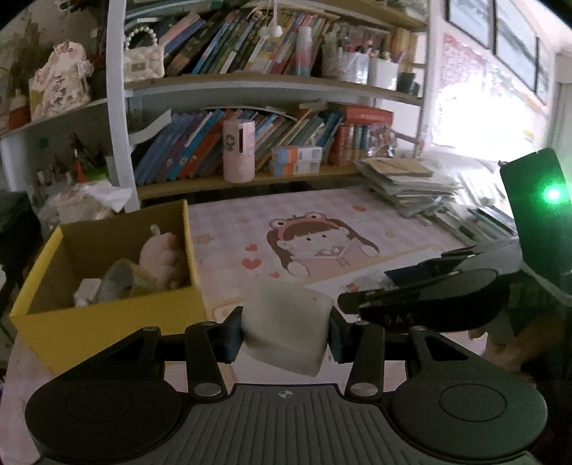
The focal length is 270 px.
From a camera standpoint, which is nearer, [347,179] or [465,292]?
[465,292]

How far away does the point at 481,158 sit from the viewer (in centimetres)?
143.9

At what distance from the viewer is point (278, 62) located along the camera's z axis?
0.617 metres

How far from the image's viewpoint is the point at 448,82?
1.076m

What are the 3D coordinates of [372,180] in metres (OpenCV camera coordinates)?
(0.258, -0.200, 0.763)

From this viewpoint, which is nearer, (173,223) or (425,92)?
(173,223)

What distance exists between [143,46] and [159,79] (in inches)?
4.45

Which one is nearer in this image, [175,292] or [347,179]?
[175,292]

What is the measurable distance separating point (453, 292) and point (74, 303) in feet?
1.629

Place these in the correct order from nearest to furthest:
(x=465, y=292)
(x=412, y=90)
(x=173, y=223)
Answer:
(x=465, y=292)
(x=173, y=223)
(x=412, y=90)

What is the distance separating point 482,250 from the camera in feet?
0.554

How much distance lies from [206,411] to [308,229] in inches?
21.18

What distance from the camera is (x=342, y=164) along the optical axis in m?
0.878

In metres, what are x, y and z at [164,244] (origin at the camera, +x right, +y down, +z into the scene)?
(-0.185, -0.004, 0.370)

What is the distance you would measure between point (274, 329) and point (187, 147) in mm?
673

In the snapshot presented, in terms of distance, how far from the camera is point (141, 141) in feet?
1.844

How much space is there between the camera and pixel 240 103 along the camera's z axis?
0.784 meters

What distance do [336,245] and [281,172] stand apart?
0.321 m

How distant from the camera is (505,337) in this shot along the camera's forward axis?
4.82 inches

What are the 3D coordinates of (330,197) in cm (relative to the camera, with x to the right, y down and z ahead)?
(12.1, -13.7, 73.3)

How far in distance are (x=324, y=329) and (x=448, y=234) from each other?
0.632 metres

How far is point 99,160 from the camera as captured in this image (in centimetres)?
62.7

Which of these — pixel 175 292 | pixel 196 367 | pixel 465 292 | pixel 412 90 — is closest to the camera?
pixel 196 367
